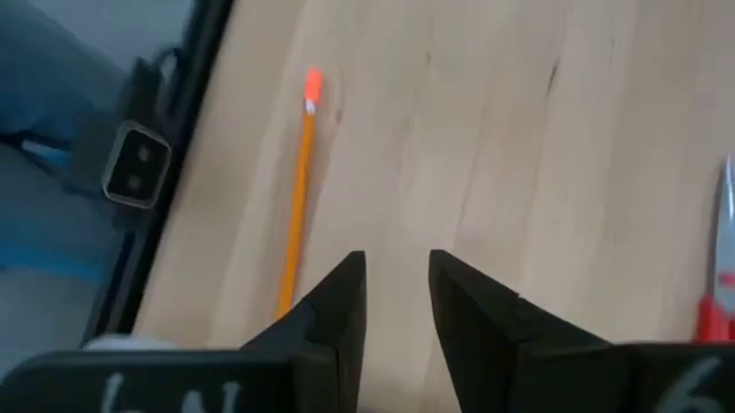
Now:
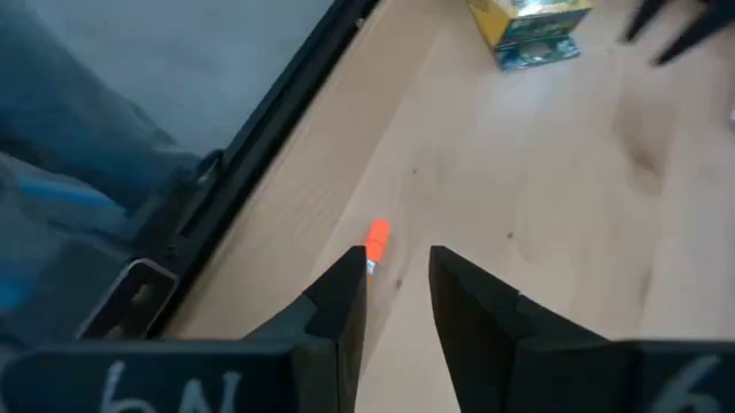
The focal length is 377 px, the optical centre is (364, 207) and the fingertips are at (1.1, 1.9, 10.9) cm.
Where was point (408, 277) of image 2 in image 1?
[346, 113]
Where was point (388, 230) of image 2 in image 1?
[322, 78]
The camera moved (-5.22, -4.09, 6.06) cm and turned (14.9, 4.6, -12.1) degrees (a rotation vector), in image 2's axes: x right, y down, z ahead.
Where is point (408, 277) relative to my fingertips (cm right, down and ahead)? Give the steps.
In image 1: (346, 113)
Lens distortion: small
With the camera's turn undone = (346, 113) rotated by (-14.9, -4.6, 12.1) degrees = (326, 207)
Shift in x = 326 - 408 = -82 px
Pixels from centre = 326 - 364 = -38 px
Depth = (focal length * move right - pixels from centre * move ahead) / shift = (377 * (-5.22) - (-38) * 6.06) / (-82) = (-1967.94 - (-230.28)) / (-82) = -1737.66 / (-82) = 21.2 cm
Right of the camera = (x - centre x) * depth / focal length = (408 - 364) * 21.2 / 377 = 2.5 cm
Down from the camera = (y - centre y) * depth / focal length = (277 - 207) * 21.2 / 377 = 3.9 cm
From the fingertips = (right, down, depth) - fingertips = (2.5, 3.9, 21.2) - (1.1, 1.9, 10.9) = (1.4, 2.0, 10.3) cm
If I closed now, would that point be between the fingertips? no
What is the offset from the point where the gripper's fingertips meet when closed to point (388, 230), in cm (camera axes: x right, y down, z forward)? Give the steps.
In image 1: (322, 78)
Lens distortion: small
With the camera's turn undone = (322, 78) rotated by (-14.9, -4.6, 12.1) degrees = (311, 171)
Shift in x = 311 - 388 = -77 px
Pixels from centre = 311 - 364 = -53 px
Depth = (focal length * move right - pixels from centre * move ahead) / shift = (377 * (-5.22) - (-53) * 6.06) / (-77) = (-1967.94 - (-321.18)) / (-77) = -1646.76 / (-77) = 21.4 cm
Right of the camera = (x - centre x) * depth / focal length = (388 - 364) * 21.4 / 377 = 1.4 cm
Down from the camera = (y - centre y) * depth / focal length = (230 - 207) * 21.4 / 377 = 1.3 cm
From the fingertips = (right, down, depth) - fingertips = (1.4, 1.3, 21.4) - (1.1, 1.9, 10.9) = (0.3, -0.6, 10.5) cm
If I closed now, would that point be between the fingertips? no
